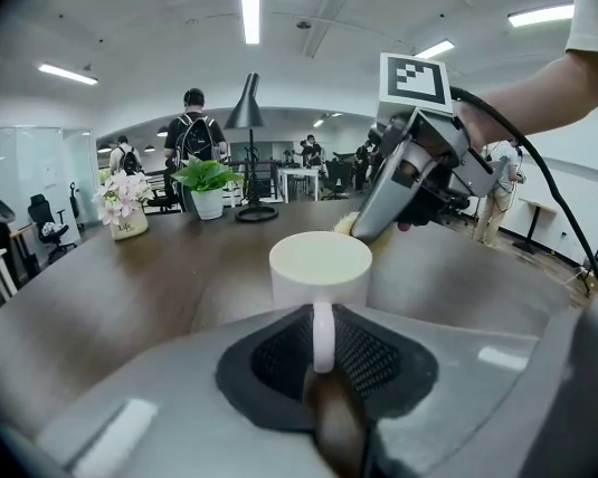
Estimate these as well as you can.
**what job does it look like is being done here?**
cleaning a mug with a scrubber

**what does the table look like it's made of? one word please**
wood

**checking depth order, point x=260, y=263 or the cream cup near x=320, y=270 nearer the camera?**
the cream cup near x=320, y=270

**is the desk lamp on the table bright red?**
no, it's black

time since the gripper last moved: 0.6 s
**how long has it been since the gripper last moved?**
it's been 0.6 seconds since the gripper last moved.

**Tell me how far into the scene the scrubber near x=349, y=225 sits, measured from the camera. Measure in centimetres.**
16.1 centimetres

